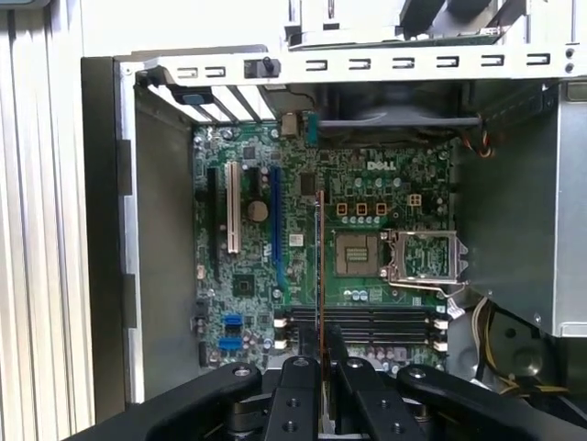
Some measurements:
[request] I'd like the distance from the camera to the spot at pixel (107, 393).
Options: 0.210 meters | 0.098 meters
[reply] 0.210 meters
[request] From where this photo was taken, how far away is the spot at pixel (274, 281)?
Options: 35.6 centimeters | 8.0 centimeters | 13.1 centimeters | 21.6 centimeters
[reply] 35.6 centimeters
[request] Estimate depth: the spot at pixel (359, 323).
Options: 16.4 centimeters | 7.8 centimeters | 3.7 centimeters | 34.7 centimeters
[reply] 34.7 centimeters
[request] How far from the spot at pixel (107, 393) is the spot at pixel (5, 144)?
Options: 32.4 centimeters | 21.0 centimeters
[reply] 32.4 centimeters
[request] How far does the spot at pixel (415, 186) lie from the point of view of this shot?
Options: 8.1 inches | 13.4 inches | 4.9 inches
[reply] 13.4 inches
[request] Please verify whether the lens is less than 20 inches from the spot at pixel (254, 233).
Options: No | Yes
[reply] Yes
